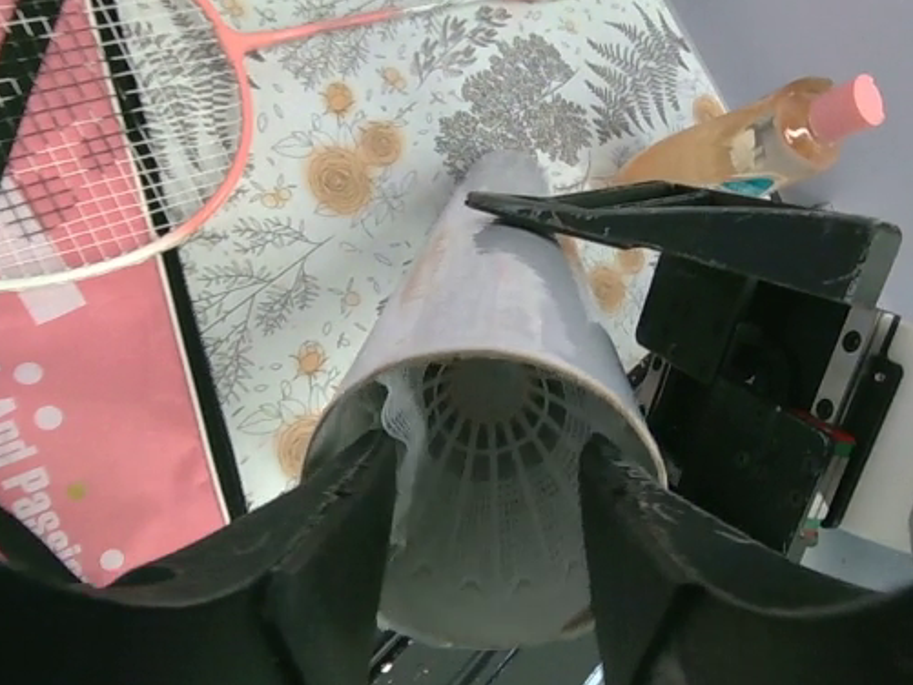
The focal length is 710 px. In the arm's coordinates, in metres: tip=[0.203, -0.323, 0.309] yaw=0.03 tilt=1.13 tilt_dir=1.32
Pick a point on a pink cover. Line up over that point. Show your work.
Pink cover: pixel (62, 408)
Where the gripper would land: (418, 454)
Error right in the image ≈ -0.080 m
Error up in the image ≈ 0.028 m
Image right, in the arm's axes = (cos(yaw), sin(yaw)) = (cos(0.03), sin(0.03)) = (1.000, 0.030)
Image up, in the arm's axes = (-sin(yaw), cos(yaw)) = (-0.030, 1.000)
Move = error right × image right + error up × image up = -0.080 × (1.000, 0.030) + 0.028 × (-0.030, 1.000) = (-0.081, 0.026) m
Target = tip + move = (0.203, -0.323) + (-0.081, 0.026) = (0.122, -0.297) m
Distance to move = √((-0.081)² + 0.026²) = 0.085 m
Lined up already (within 0.02 m)? 0.085 ≥ 0.02, so no
